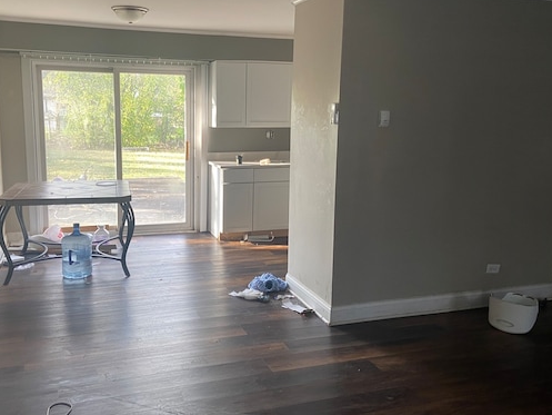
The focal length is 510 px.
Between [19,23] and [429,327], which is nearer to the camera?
[429,327]

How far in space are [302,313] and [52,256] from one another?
2.39 metres

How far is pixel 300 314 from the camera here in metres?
3.67

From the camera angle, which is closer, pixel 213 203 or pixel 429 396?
pixel 429 396

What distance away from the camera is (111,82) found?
213 inches

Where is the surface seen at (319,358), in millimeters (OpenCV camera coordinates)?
(250, 884, 3041)

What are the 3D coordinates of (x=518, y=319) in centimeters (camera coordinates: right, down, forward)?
(156, 72, 343)

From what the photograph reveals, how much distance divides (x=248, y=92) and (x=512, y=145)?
291 cm

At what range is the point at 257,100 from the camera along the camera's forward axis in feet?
18.9

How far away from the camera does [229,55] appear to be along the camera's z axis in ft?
18.2

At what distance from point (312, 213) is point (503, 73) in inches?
63.9

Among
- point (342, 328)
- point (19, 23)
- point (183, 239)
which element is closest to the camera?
point (342, 328)

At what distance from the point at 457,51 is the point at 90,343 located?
9.91ft

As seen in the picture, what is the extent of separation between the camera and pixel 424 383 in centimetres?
282

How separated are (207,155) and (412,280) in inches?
121

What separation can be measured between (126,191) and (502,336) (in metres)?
3.02

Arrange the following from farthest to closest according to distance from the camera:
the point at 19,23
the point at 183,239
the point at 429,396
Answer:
the point at 183,239, the point at 19,23, the point at 429,396

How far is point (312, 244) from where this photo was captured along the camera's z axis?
3.72 meters

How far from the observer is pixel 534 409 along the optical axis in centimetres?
261

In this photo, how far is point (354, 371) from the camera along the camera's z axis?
291 centimetres

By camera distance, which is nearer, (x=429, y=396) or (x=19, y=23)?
(x=429, y=396)

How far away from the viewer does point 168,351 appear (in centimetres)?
304

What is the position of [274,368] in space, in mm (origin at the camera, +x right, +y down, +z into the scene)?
(-9, 903, 2898)
